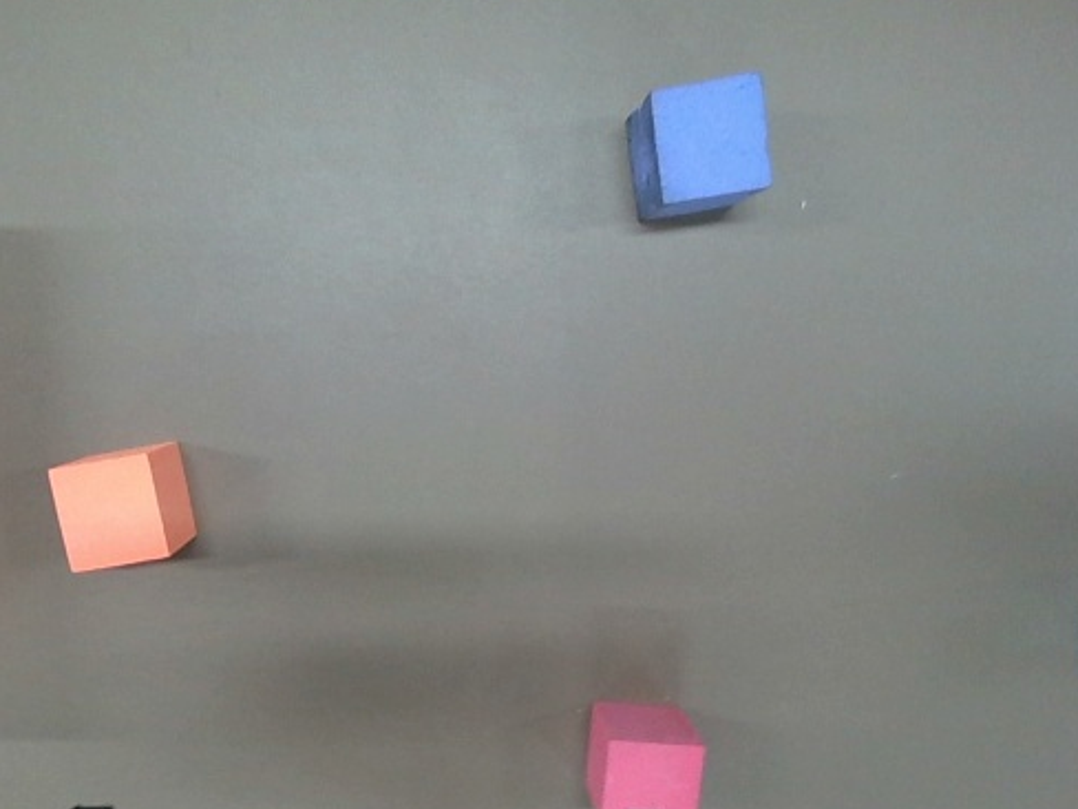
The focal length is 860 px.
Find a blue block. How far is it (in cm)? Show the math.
Location: (696, 133)
Endpoints: (689, 85), (710, 207)
Apparent size = √((710 - 689)² + (207 - 85)²) = 124 px
True size ≈ 6.3 cm
Depth = focal length · true size / apparent size = 860 · 6.3 / 124 = 43.7 cm
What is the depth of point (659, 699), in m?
0.573
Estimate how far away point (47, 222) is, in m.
0.522
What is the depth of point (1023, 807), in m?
0.585
